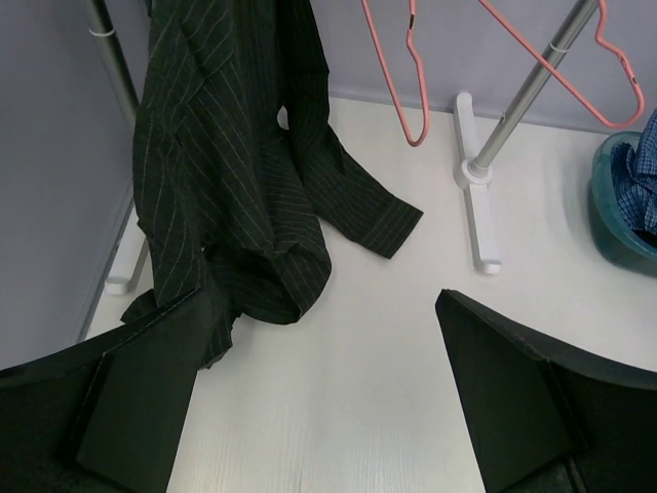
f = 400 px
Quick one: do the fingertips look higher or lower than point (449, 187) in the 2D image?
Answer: In the 2D image, the fingertips appear lower than point (449, 187).
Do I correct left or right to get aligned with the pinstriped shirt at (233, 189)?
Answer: Measured against the claw, the pinstriped shirt at (233, 189) lies left.
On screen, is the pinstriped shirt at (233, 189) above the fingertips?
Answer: Yes.
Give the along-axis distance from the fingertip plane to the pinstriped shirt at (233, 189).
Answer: The axial distance from the jaws to the pinstriped shirt at (233, 189) is 19.3cm.
